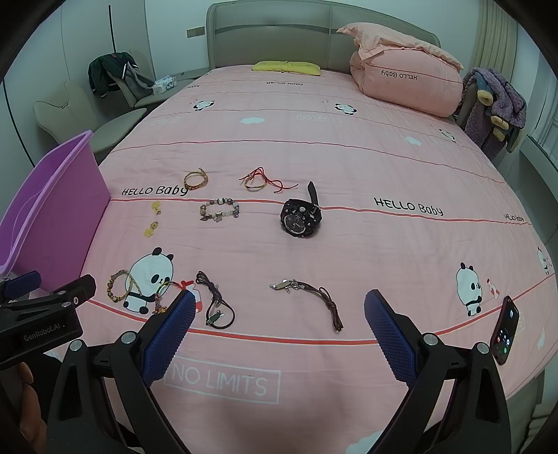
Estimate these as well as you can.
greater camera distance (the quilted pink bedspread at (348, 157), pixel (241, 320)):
The quilted pink bedspread at (348, 157)
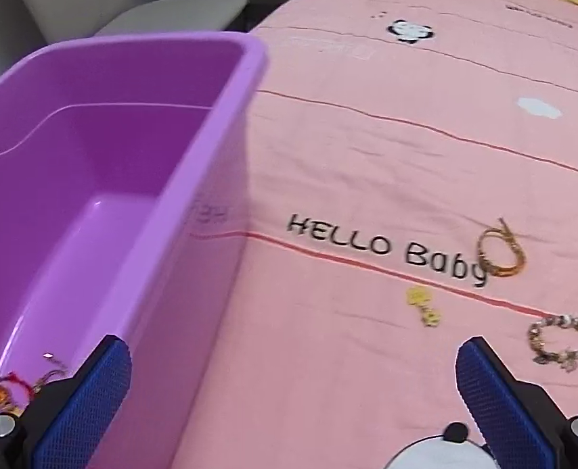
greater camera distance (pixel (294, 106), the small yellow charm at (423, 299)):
Pixel (294, 106)
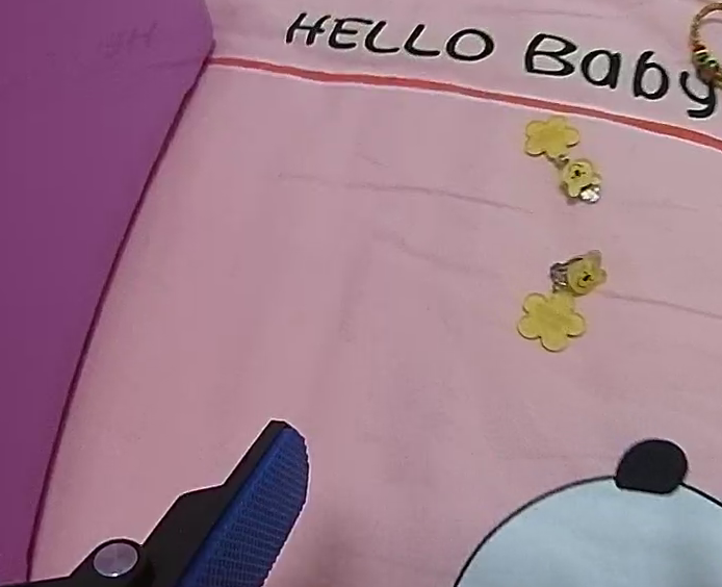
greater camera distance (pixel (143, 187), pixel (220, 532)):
Pixel (143, 187)
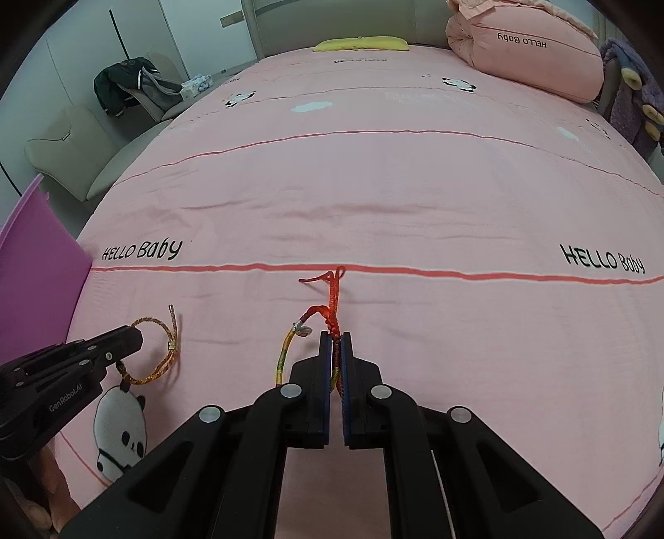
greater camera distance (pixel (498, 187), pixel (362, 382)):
Pixel (498, 187)
